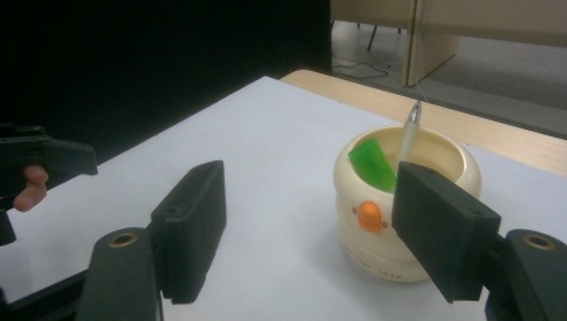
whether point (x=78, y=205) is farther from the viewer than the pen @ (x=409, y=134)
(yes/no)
yes

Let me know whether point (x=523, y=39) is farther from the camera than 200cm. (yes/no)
no

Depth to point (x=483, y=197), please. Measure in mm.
Roughly 292mm from the viewpoint.

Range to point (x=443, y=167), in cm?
The depth is 23.2cm.

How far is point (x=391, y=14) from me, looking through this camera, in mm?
Its depth is about 1575mm.

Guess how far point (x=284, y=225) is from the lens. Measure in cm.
That's 30.7cm.

